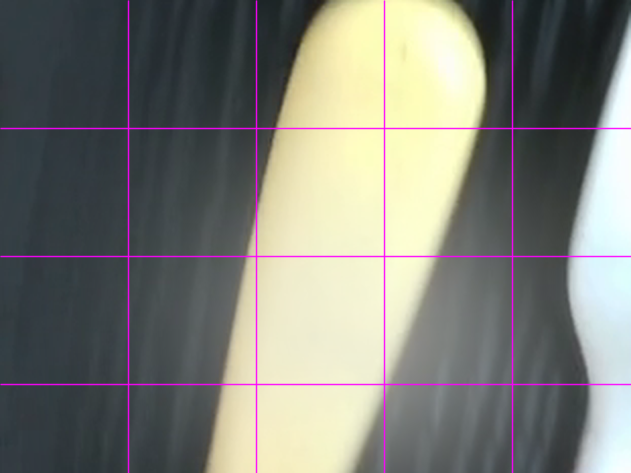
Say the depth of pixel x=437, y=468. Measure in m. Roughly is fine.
0.16 meters
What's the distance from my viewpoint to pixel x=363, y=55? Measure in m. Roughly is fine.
0.14 meters
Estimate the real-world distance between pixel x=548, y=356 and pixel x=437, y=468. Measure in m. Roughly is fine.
0.02 meters
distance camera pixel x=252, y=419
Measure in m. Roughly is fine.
0.15 meters
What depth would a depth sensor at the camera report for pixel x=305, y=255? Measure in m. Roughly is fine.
0.15 meters
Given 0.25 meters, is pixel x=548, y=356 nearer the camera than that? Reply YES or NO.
YES
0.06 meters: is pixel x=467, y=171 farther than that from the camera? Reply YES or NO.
YES
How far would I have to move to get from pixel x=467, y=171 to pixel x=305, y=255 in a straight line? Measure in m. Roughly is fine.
0.02 meters
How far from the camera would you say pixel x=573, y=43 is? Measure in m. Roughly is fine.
0.15 meters
